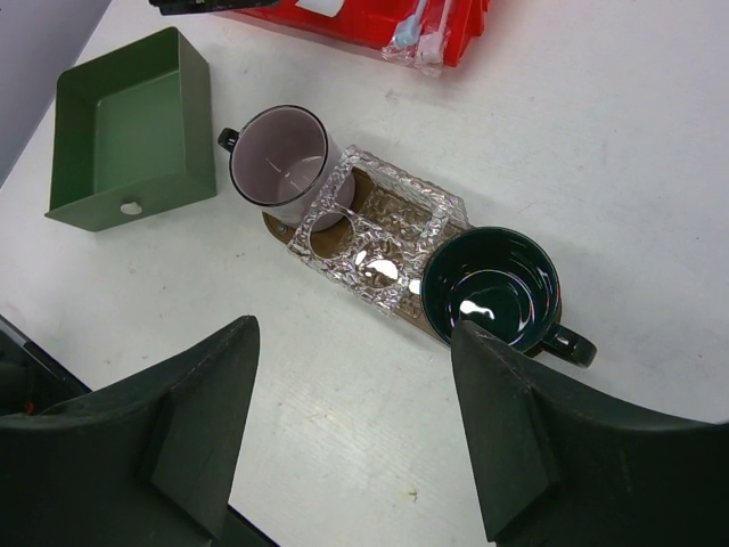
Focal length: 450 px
Which one is more in the foreground, the point at x=245, y=144 or the point at x=213, y=271? Answer: In the comparison between the point at x=245, y=144 and the point at x=213, y=271, the closer to the camera is the point at x=245, y=144.
Between the point at x=270, y=431 and the point at x=437, y=334, what's closest to the camera? Answer: Comparing how far the point at x=270, y=431 and the point at x=437, y=334 are from the camera, the nearer is the point at x=437, y=334.
the depth at the point at x=663, y=221? No need to be exact. Answer: The image puts the point at x=663, y=221 at a depth of 37 centimeters.
How much greater is the camera distance to the point at x=54, y=81 than to the point at x=619, y=160? No need to be exact. Answer: How much farther the point at x=54, y=81 is than the point at x=619, y=160 from the camera: 29 centimeters.
If you stretched a string from the point at x=663, y=221 straight to the point at x=619, y=160, how long would it be? No need to be exact. Answer: The actual distance between the point at x=663, y=221 and the point at x=619, y=160 is close to 7 centimeters.
how far is the point at x=54, y=81 from the point at x=245, y=144 in real life
No need to be exact. Answer: The straight-line distance between the point at x=245, y=144 and the point at x=54, y=81 is 51 centimeters.
